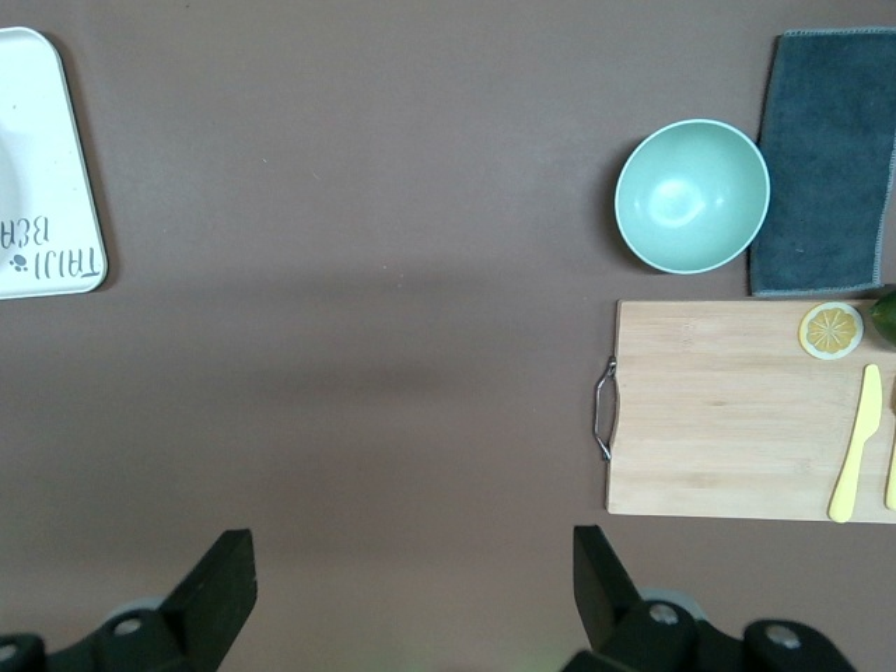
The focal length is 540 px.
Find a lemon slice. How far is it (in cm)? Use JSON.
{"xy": [832, 328], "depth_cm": 52.8}
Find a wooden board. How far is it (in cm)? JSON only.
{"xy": [732, 427], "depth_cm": 56.1}
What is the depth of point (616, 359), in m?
0.56
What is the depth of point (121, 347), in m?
0.61
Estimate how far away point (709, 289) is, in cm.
54.5
